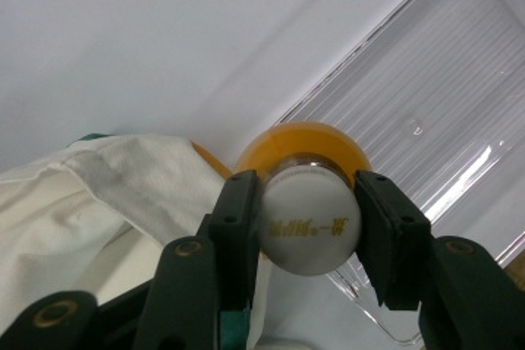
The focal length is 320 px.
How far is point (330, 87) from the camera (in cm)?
25.4
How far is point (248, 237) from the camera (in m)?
0.076
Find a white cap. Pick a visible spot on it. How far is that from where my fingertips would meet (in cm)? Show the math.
Where the fingertips would meet: pixel (303, 196), depth ≈ 11.4 cm
White cap: pixel (308, 235), depth ≈ 9.1 cm
Ahead = object depth - fingertip depth = 9.1 - 11.4 = -2.3 cm
Right of the fingertips ≈ 0.0 cm
Down from the fingertips ≈ 0.9 cm
Distance = sqrt(ahead^2 + right^2 + down^2) = sqrt((-2.3)^2 + 0.0^2 + 0.9^2) = 2.5 cm
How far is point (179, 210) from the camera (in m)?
0.162
